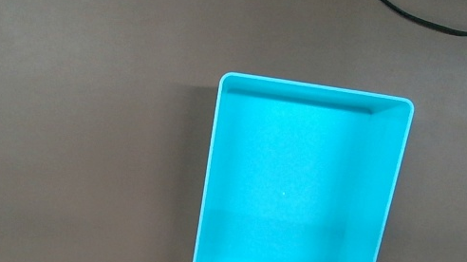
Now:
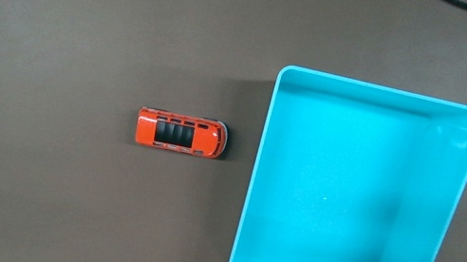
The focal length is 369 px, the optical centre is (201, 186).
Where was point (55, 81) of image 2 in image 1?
[44, 79]
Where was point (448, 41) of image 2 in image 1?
[406, 52]
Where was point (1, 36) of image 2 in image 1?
out of view
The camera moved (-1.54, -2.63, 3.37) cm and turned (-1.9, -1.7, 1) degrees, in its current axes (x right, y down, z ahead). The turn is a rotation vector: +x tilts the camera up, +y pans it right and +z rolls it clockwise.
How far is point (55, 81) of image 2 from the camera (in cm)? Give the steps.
Same point in image 1: (44, 79)
Lens distortion: small
Corrected for the turn = (44, 79) rotated by (1.9, 1.7, -1) degrees = (53, 70)
Disparity in y = 70 - 81 = -11 px
Pixels from centre = 70 - 186 = -116 px
Depth = (focal length * move down - pixels from centre * move ahead) / disparity = (369 * (-2.63) - (-116) * 3.37) / (-11) = (-970.47 - (-390.92)) / (-11) = -579.55 / (-11) = 52.7 cm
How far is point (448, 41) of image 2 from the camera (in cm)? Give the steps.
Same point in image 1: (406, 52)
Lens distortion: small
Corrected for the turn = (406, 52) rotated by (1.9, 1.7, -1) degrees = (421, 32)
Disparity in x = 421 - 448 = -27 px
Pixels from centre = 421 - 201 = 220 px
Depth = (focal length * move right - pixels from centre * move ahead) / disparity = (369 * (-1.54) - 220 * 3.37) / (-27) = (-568.26 - 741.4) / (-27) = -1309.66 / (-27) = 48.5 cm
